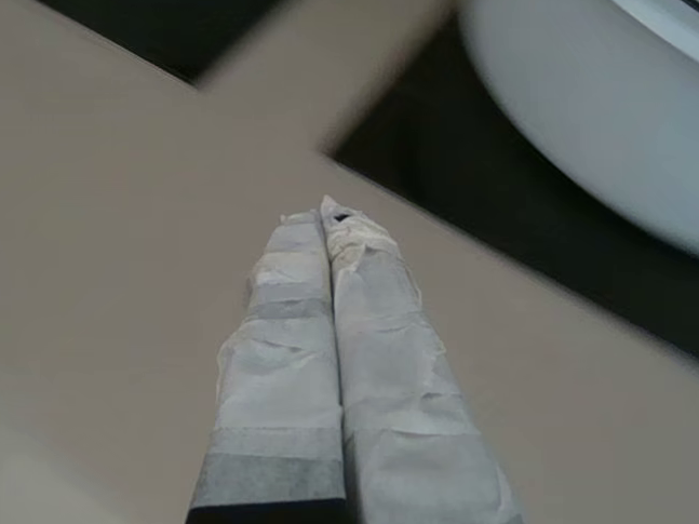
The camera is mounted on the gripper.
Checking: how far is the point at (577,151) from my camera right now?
36.7 cm

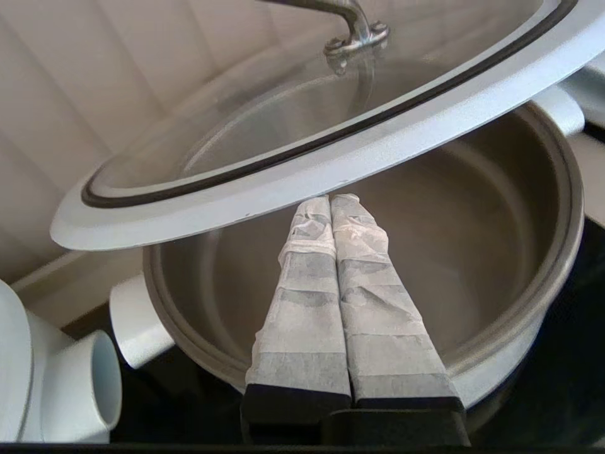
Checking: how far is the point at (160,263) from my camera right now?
30.7 cm

